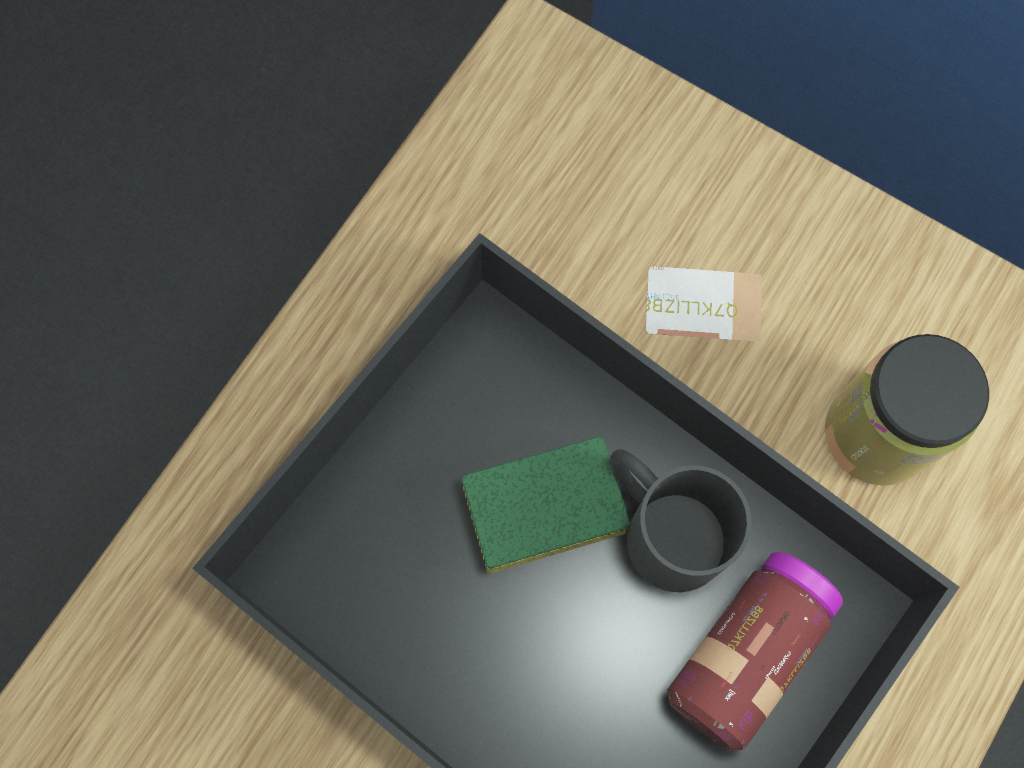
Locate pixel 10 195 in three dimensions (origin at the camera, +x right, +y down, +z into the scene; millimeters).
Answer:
(-676, -254, 1695)

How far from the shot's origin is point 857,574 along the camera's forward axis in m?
0.89

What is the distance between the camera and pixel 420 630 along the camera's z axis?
0.88 m

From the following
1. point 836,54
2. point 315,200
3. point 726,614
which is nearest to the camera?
point 726,614

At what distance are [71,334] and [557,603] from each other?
99.5cm

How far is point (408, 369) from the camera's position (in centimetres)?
93.1

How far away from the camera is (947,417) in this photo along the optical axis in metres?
0.80

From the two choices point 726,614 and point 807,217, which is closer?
point 726,614

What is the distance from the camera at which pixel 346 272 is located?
0.95m

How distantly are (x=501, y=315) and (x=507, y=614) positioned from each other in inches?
8.73

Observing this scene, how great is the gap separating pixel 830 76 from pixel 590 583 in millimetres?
580

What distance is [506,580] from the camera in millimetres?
889

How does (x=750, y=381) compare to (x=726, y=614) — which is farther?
(x=750, y=381)

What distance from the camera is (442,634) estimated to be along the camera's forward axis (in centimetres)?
87.8

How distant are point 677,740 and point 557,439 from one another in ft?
0.74

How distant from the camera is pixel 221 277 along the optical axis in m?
1.67

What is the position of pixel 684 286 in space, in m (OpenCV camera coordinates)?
(0.131, -0.074, 0.953)
